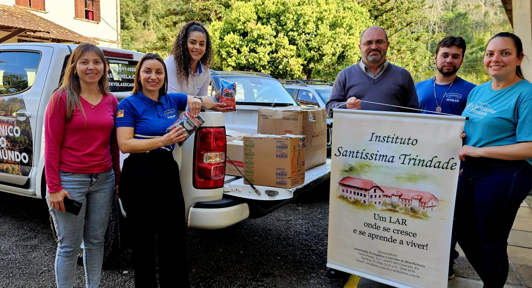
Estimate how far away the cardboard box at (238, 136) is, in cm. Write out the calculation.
Edges: (226, 136), (251, 134)
Real size: about 27.4 cm
Size in the image = sqrt((251 - 226)^2 + (136 - 134)^2) = 25 px
Focal length: about 360 px
Depth = focal length * real size / size in the image = 360 * 27.4 / 25 = 394.6 cm
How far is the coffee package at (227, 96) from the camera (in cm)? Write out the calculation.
Edges: (234, 82), (234, 110)
Real size: about 24.3 cm
Size in the image = 110 - 82 = 28 px
Depth = focal length * real size / size in the image = 360 * 24.3 / 28 = 312.4 cm
